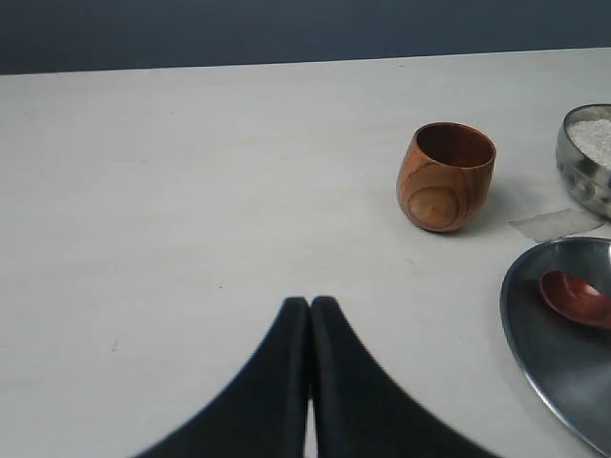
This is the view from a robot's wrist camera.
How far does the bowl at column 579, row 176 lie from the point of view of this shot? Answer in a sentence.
It's roughly 41.4 cm from the lens.
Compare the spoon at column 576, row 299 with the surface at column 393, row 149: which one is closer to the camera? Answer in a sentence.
The spoon at column 576, row 299 is closer to the camera.
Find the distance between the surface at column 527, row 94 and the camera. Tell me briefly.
Roughly 61.3 cm.
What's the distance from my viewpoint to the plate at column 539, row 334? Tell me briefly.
Around 34.0 cm.
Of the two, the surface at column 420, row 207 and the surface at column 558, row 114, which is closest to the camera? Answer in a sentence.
I'd say the surface at column 420, row 207.
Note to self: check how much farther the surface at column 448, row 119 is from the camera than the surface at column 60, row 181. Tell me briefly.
Estimated 12.3 cm.
